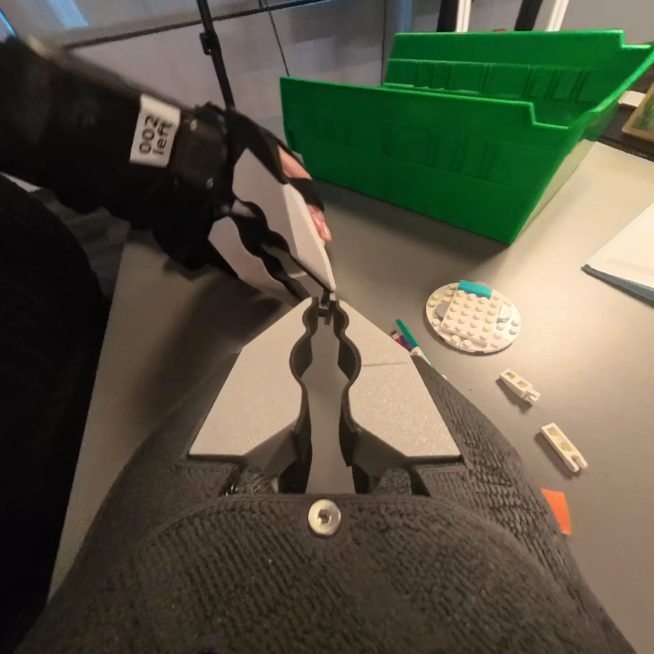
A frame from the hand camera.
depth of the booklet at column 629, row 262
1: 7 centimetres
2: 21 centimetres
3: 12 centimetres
2: 21 centimetres
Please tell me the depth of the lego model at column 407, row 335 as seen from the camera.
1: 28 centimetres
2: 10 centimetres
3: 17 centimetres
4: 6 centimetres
3: 17 centimetres
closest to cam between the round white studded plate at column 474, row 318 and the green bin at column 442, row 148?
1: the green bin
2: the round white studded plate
2: the round white studded plate
